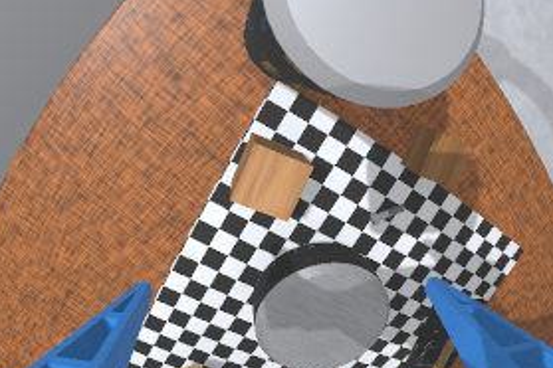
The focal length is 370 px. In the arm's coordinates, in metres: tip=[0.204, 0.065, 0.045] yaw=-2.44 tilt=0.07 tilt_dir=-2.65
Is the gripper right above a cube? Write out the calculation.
Cube: pixel (270, 177)
Going straight down, the gripper lands at: (269, 201)
Error right in the image ≈ 0.000 m
Error up in the image ≈ 0.013 m
Image right, in the arm's axes = (cos(yaw), sin(yaw)) = (cos(-2.44), sin(-2.44)) = (-0.764, -0.645)
Image up, in the arm's axes = (-sin(yaw), cos(yaw)) = (0.645, -0.764)
Move = error right × image right + error up × image up = 0.000 × (-0.764, -0.645) + 0.013 × (0.645, -0.764) = (0.008, -0.010) m
New position = tip + move = (0.204, 0.065) + (0.008, -0.010) = (0.212, 0.055) m
Length of the move = √(0.008² + (-0.010)²) = 0.013 m
Lined up (within 0.02 m)? 0.013 < 0.02, so yes
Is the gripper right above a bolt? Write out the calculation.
Bolt: pixel (385, 214)
Going straight down, the gripper lands at: (269, 201)
Error right in the image ≈ 0.074 m
Error up in the image ≈ -0.021 m
Image right, in the arm's axes = (cos(yaw), sin(yaw)) = (cos(-2.44), sin(-2.44)) = (-0.764, -0.645)
Image up, in the arm's axes = (-sin(yaw), cos(yaw)) = (0.645, -0.764)
Move = error right × image right + error up × image up = 0.074 × (-0.764, -0.645) + (-0.021) × (0.645, -0.764) = (-0.070, -0.032) m
New position = tip + move = (0.204, 0.065) + (-0.070, -0.032) = (0.134, 0.033) m
Length of the move = √((-0.070)² + (-0.032)²) = 0.077 m
Lined up (within 0.02 m)? 0.077 ≥ 0.02, so no
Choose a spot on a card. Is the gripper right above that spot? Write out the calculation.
Card: pixel (431, 349)
Going straight down, the gripper lands at: (269, 201)
Error right in the image ≈ 0.140 m
Error up in the image ≈ -0.149 m
Image right, in the arm's axes = (cos(yaw), sin(yaw)) = (cos(-2.44), sin(-2.44)) = (-0.764, -0.645)
Image up, in the arm's axes = (-sin(yaw), cos(yaw)) = (0.645, -0.764)
Move = error right × image right + error up × image up = 0.140 × (-0.764, -0.645) + (-0.149) × (0.645, -0.764) = (-0.203, 0.024) m
New position = tip + move = (0.204, 0.065) + (-0.203, 0.024) = (0.001, 0.089) m
Length of the move = √((-0.203)² + 0.024²) = 0.204 m
Lined up (within 0.02 m)? 0.204 ≥ 0.02, so no
